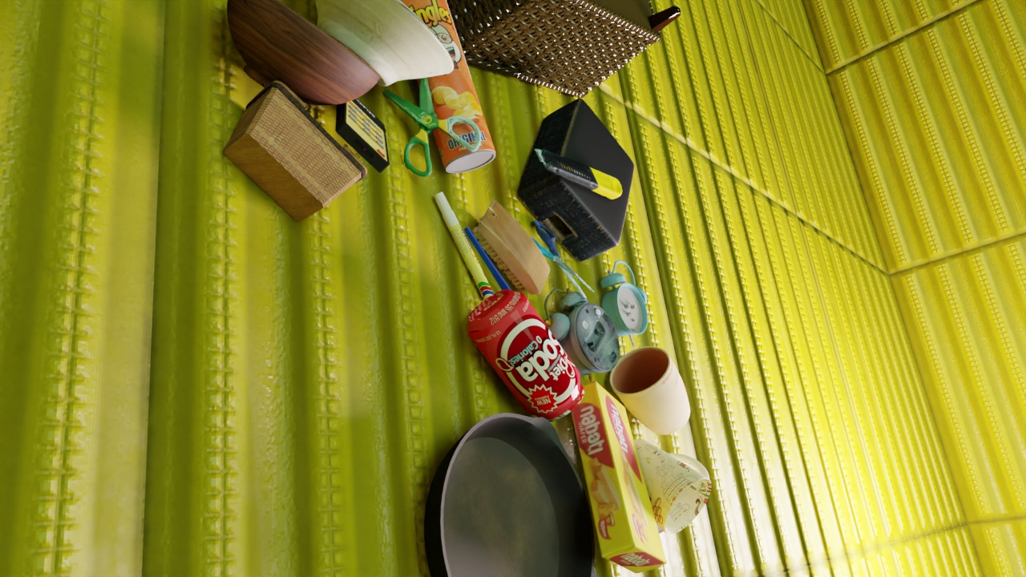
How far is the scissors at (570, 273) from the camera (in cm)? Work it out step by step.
Edge pixels: (534, 224), (587, 299)
True size parallel to the image plane ≈ 11.8 cm
Apparent size = √((587 - 534)² + (299 - 224)²) = 92 px
Focal length ≈ 740 px
Distance from the camera = focal length × true size / apparent size = 740 × 11.8 / 92 = 94.9 cm
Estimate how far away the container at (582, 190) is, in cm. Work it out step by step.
Edge pixels: (537, 133), (620, 238)
True size parallel to the image plane ≈ 18.7 cm
Apparent size = √((620 - 537)² + (238 - 133)²) = 134 px
Distance from the camera = focal length × true size / apparent size = 740 × 18.7 / 134 = 103.3 cm
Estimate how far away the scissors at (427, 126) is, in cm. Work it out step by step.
Edge pixels: (388, 90), (415, 174)
True size parallel to the image plane ≈ 9.8 cm
Apparent size = √((415 - 388)² + (174 - 90)²) = 88 px
Distance from the camera = focal length × true size / apparent size = 740 × 9.8 / 88 = 82.4 cm
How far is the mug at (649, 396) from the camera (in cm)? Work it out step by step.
Edge pixels: (626, 354), (680, 429)
True size parallel to the image plane ≈ 12.5 cm
Apparent size = √((680 - 626)² + (429 - 354)²) = 92 px
Distance from the camera = focal length × true size / apparent size = 740 × 12.5 / 92 = 100.5 cm
